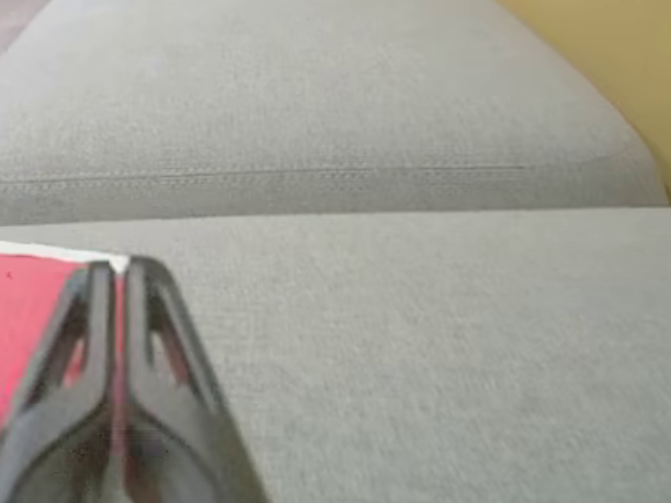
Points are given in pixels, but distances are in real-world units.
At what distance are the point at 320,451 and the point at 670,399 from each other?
120 mm

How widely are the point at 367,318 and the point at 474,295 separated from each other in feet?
0.164

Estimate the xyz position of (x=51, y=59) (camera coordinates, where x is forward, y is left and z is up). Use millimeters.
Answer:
(697, 254, 177)

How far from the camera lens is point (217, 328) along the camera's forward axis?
0.313 metres

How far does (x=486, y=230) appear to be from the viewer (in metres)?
0.415

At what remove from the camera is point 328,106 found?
0.605 m

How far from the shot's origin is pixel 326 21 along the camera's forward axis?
0.765 metres

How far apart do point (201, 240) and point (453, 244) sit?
0.378ft

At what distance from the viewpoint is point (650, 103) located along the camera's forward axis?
2.222 feet

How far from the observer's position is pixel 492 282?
36.5 centimetres

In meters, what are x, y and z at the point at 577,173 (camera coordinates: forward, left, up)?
(0.604, -0.157, 0.054)

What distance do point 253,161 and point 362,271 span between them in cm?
22.2

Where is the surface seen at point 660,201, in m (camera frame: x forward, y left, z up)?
(0.622, -0.213, 0.035)

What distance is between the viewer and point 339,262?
373 millimetres

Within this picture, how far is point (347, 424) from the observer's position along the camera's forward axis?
269mm

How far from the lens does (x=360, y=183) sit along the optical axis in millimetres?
573

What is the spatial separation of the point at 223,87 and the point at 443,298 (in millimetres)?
338

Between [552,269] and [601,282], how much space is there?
0.75 inches
